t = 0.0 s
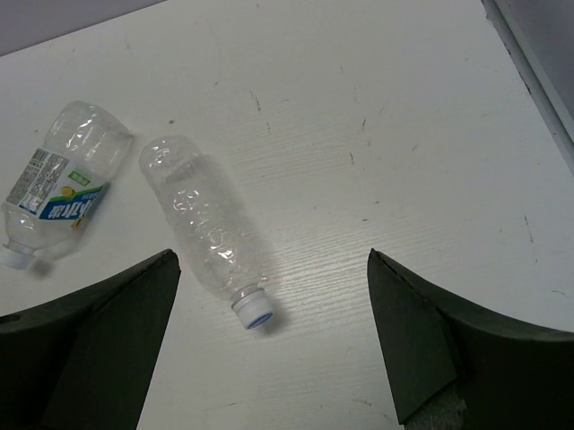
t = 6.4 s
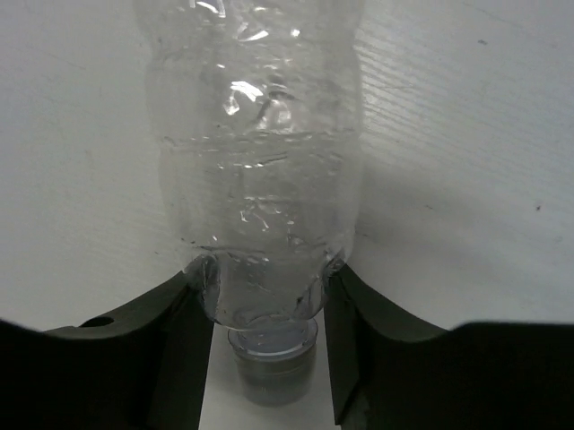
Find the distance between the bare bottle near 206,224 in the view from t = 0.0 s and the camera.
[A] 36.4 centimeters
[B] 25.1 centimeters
A
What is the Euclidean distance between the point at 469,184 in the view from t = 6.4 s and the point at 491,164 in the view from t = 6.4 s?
1.1 centimeters
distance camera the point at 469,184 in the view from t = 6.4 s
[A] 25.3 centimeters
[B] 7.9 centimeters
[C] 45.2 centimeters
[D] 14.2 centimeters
D
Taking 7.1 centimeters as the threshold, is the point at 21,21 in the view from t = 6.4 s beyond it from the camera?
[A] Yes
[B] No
A
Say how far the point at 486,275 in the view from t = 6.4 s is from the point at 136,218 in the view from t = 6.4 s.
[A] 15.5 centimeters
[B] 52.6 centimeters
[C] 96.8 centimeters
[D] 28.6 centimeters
A
